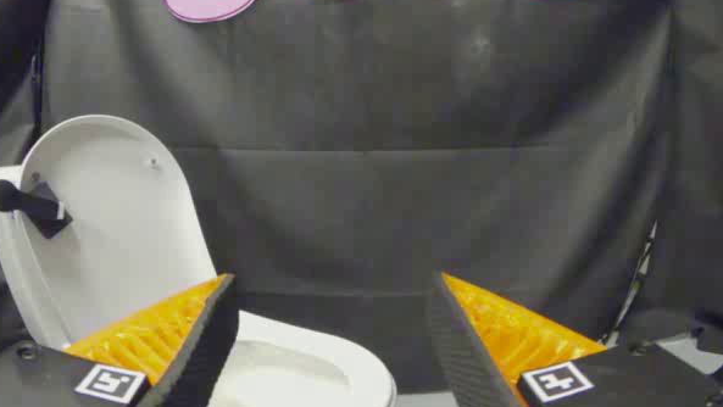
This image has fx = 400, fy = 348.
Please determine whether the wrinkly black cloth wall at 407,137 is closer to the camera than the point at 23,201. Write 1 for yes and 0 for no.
0
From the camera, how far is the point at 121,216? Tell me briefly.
0.556 m or so.
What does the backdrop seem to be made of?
It seems to be made of cloth.
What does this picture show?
A gripper with two orange and black fingers is in front of a white toilet with its lid up, with dark fabric hanging behind it.
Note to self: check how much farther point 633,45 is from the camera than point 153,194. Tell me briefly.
By about 0.097 m.
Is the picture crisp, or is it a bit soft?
It's a bit soft, with fine details looking slightly blurry.
